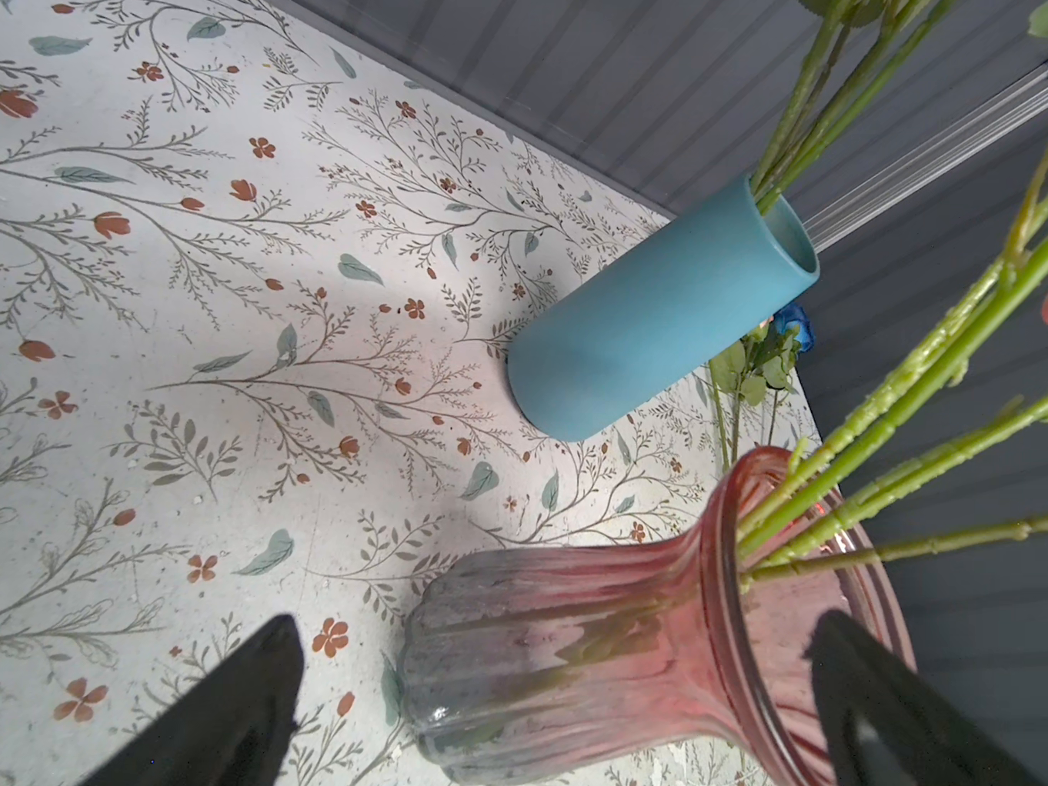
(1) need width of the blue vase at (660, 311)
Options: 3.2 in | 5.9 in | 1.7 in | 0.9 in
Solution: 3.2 in
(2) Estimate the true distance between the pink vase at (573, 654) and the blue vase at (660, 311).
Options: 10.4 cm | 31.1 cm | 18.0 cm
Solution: 18.0 cm
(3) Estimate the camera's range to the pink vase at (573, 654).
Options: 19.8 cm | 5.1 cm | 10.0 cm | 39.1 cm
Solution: 19.8 cm
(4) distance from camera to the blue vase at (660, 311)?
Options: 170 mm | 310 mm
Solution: 310 mm
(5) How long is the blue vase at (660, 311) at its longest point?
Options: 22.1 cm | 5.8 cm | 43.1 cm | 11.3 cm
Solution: 22.1 cm
